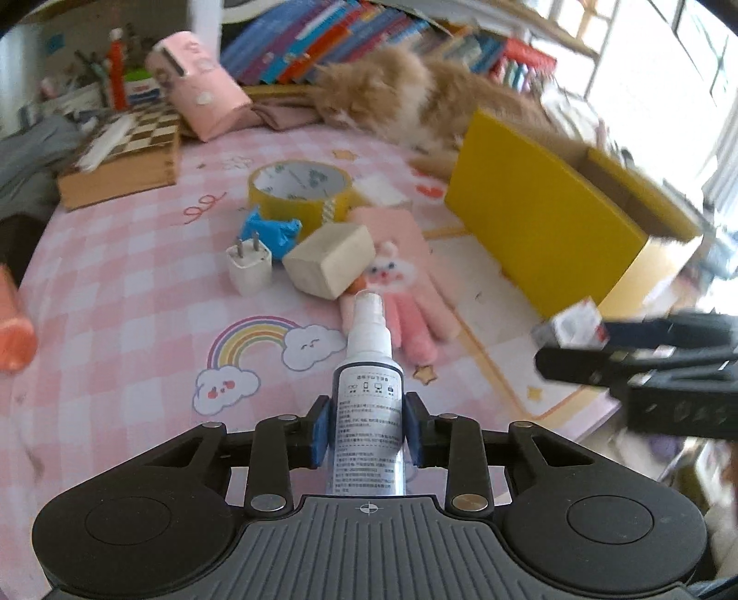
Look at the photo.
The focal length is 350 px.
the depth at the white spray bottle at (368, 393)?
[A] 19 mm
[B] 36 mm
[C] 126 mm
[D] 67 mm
[C] 126 mm
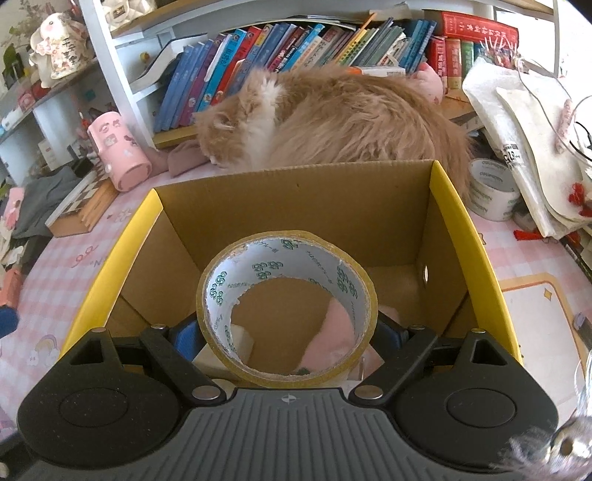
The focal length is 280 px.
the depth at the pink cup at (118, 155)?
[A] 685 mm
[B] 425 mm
[B] 425 mm
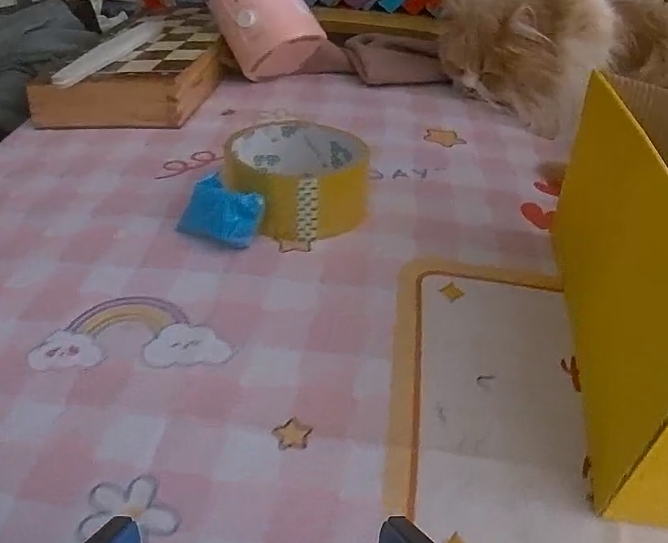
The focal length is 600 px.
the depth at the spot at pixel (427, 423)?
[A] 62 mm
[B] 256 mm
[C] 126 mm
[B] 256 mm
